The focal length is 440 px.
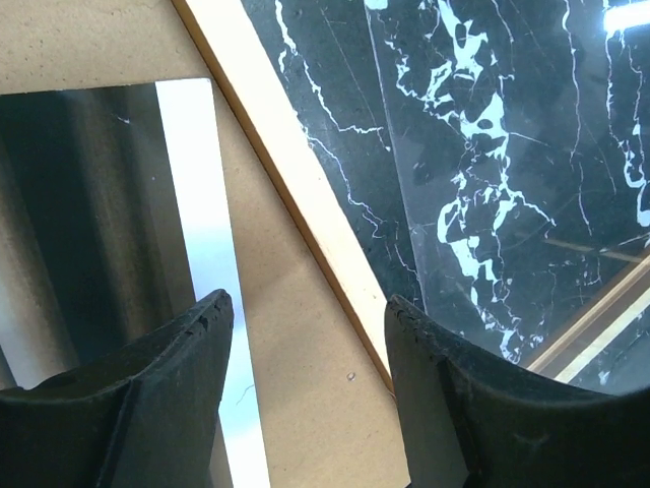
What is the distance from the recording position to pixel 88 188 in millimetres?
136

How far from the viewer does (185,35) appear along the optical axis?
0.445ft

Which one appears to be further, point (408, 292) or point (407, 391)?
point (408, 292)

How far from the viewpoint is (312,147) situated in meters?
0.169

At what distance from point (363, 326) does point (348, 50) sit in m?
0.115

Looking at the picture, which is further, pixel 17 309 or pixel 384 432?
pixel 384 432

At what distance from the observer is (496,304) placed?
0.256 meters

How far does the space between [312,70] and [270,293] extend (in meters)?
0.087

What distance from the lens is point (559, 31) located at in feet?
0.706

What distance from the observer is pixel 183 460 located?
0.092 meters

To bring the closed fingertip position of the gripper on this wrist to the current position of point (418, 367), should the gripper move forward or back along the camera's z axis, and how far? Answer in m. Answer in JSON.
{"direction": "back", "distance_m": 0.050}

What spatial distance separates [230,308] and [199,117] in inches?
2.48

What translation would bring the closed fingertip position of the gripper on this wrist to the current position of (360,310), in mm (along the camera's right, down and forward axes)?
(21, 10, 45)

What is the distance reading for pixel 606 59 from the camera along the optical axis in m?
0.237

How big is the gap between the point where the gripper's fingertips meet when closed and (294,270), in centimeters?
3.1

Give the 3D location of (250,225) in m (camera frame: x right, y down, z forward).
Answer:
(-0.028, -0.007, 0.164)

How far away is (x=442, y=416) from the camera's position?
3.23 inches

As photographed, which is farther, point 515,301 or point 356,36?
point 515,301

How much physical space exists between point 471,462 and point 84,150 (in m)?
0.131

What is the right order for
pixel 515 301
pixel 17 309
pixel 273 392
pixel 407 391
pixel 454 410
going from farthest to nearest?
pixel 515 301
pixel 273 392
pixel 17 309
pixel 407 391
pixel 454 410

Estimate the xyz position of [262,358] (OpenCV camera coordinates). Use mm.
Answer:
(-27, 48, 185)

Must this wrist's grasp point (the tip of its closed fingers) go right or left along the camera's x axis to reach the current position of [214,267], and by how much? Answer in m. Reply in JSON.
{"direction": "left", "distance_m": 0.035}

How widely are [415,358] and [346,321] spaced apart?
0.100 metres

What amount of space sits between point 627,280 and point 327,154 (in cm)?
25.0

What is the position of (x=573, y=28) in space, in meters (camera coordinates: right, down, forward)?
(0.123, -0.106, 0.219)

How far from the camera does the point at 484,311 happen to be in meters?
0.253

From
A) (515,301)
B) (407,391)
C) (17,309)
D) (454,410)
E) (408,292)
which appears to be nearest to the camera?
(454,410)
